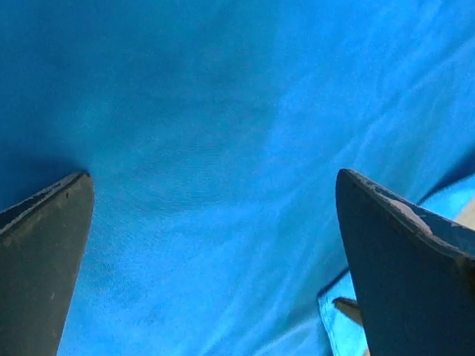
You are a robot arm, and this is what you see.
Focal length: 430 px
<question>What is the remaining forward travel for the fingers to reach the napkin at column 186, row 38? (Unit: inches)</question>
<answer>1.6</answer>
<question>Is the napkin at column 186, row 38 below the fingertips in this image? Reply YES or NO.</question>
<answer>NO</answer>
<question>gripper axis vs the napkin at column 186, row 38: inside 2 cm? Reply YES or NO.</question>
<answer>NO</answer>
